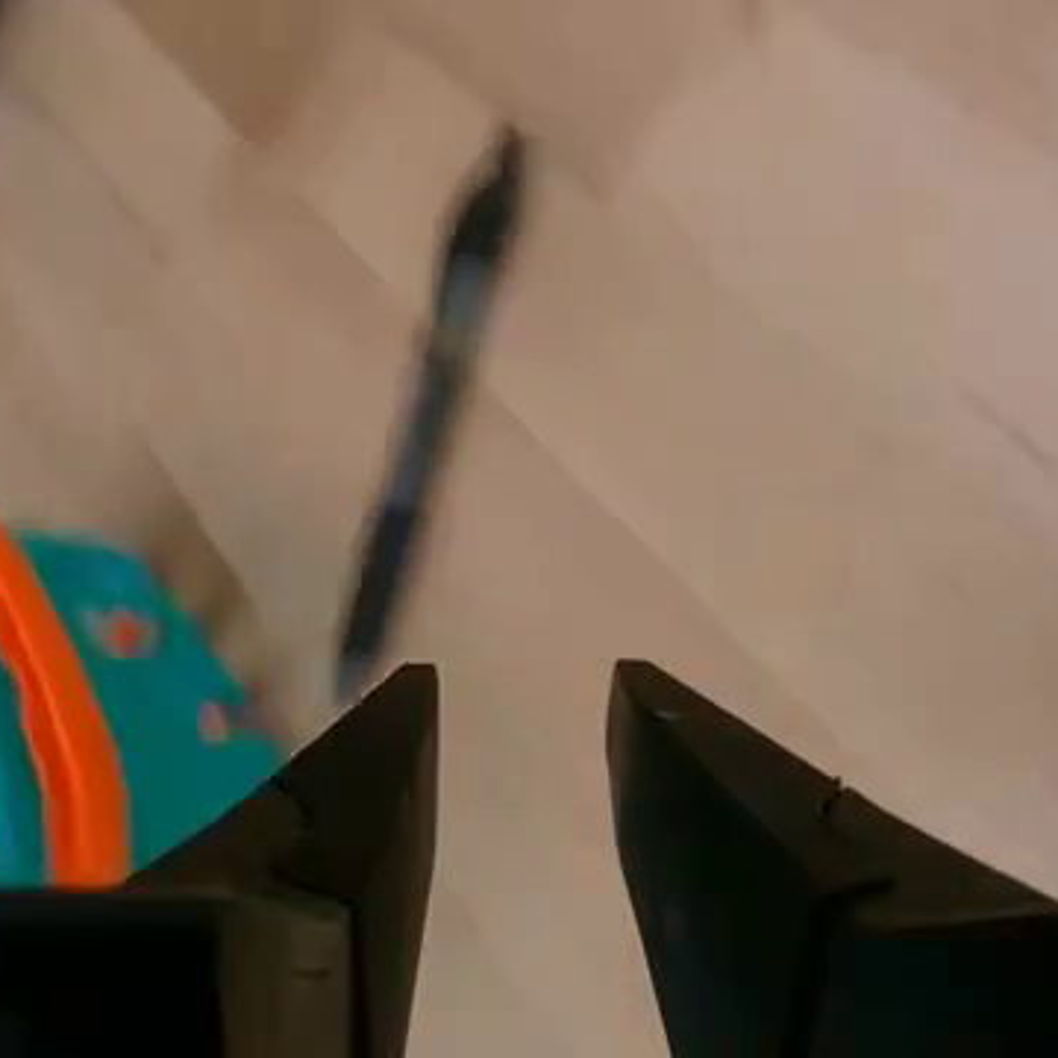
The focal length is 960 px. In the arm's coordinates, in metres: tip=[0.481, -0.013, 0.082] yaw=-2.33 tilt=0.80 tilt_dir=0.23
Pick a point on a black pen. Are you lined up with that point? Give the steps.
Black pen: at (486, 218)
Where the gripper would land if lowered straight down: (804, 659)
Error right in the picture ≈ -0.070 m
Error up in the picture ≈ 0.099 m
Picture right, in the arm's axes = (cos(yaw), sin(yaw)) = (cos(-2.33), sin(-2.33)) = (-0.688, -0.725)
Picture up, in the arm's axes = (-sin(yaw), cos(yaw)) = (0.725, -0.688)
Move = error right × picture right + error up × picture up = -0.070 × (-0.688, -0.725) + 0.099 × (0.725, -0.688) = (0.120, -0.017) m
Target = tip + move = (0.481, -0.013) + (0.120, -0.017) = (0.601, -0.030) m
Distance to move = √(0.120² + (-0.017)²) = 0.121 m
Lined up (within 0.02 m)? 0.121 ≥ 0.02, so no
